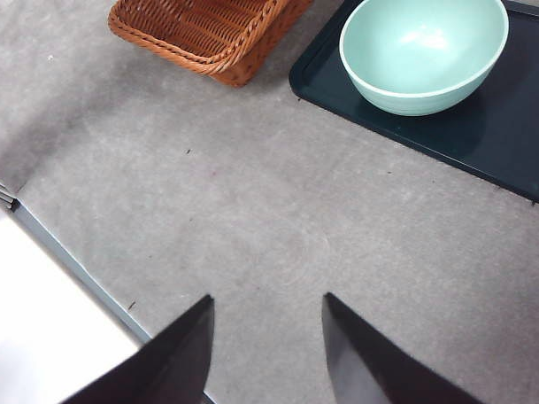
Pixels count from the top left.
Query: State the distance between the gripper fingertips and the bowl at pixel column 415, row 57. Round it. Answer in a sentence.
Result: Distance is 32 centimetres.
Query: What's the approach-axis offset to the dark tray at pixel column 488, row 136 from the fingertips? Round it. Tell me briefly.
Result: Still 21 centimetres.
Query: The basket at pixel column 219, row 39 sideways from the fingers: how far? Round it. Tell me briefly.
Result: 5 centimetres to the left, approximately.
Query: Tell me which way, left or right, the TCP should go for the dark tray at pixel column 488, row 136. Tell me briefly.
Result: Right!
